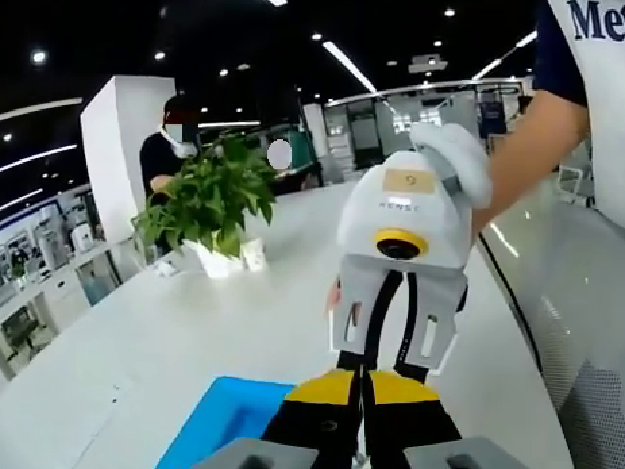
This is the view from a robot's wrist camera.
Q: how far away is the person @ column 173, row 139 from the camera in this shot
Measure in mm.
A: 1242 millimetres
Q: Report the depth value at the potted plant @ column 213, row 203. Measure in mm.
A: 576 millimetres
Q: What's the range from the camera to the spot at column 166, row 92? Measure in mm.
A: 3021 millimetres
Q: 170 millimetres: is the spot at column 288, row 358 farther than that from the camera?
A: yes
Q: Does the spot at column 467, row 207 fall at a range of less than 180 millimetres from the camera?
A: yes
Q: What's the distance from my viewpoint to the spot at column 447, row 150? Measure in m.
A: 0.134 metres
